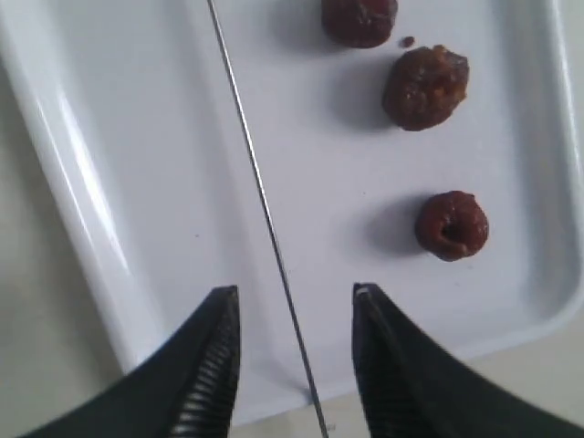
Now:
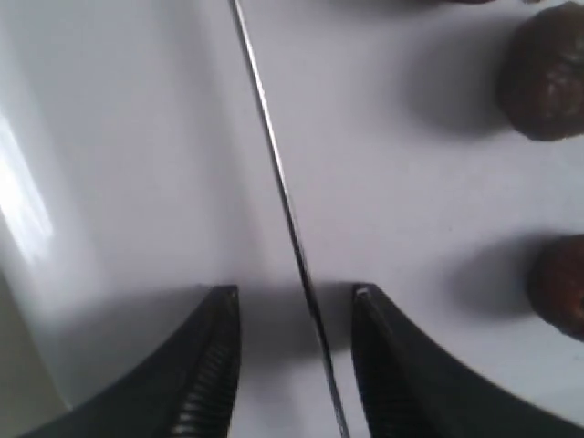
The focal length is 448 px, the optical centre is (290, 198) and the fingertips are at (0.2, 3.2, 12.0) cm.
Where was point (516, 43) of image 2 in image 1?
[393, 71]
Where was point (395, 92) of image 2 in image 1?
[323, 104]
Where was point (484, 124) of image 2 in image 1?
[378, 123]
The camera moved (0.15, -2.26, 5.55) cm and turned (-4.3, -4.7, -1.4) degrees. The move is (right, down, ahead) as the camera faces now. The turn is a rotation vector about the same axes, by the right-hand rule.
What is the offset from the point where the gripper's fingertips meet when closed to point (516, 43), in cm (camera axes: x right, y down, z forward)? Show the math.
Match in image 1: (393, 71)
Lens distortion: small
Without the rotation = (393, 71) rotated by (4.3, 4.7, 1.4) degrees = (439, 34)
Disparity in x = 439 - 516 = -77 px
Pixels from centre = 439 - 290 = 149 px
Depth = (focal length * move right - pixels from centre * move ahead) / disparity = (448 * 0.15 - 149 * 5.55) / (-77) = (67.2 - 826.95) / (-77) = -759.75 / (-77) = 9.9 cm
Right of the camera = (x - centre x) * depth / focal length = (516 - 290) * 9.9 / 448 = 5.0 cm
Down from the camera = (y - centre y) * depth / focal length = (43 - 198) * 9.9 / 448 = -3.4 cm
From the fingertips = (right, down, depth) - fingertips = (5.0, -3.4, 9.9) - (0.2, 3.2, 12.0) = (4.8, -6.6, -2.1) cm
Would closing now pinch that exact spot? no
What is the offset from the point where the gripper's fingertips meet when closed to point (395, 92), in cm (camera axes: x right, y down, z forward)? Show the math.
Match in image 1: (323, 104)
Lens distortion: small
Without the rotation = (323, 104) rotated by (4.3, 4.7, 1.4) degrees = (364, 68)
Disparity in x = 364 - 395 = -31 px
Pixels from centre = 364 - 290 = 74 px
Depth = (focal length * move right - pixels from centre * move ahead) / disparity = (448 * 0.15 - 74 * 5.55) / (-31) = (67.2 - 410.7) / (-31) = -343.5 / (-31) = 11.1 cm
Right of the camera = (x - centre x) * depth / focal length = (395 - 290) * 11.1 / 448 = 2.6 cm
Down from the camera = (y - centre y) * depth / focal length = (92 - 198) * 11.1 / 448 = -2.6 cm
From the fingertips = (right, down, depth) - fingertips = (2.6, -2.6, 11.1) - (0.2, 3.2, 12.0) = (2.4, -5.8, -0.9) cm
Would closing now pinch that exact spot? no
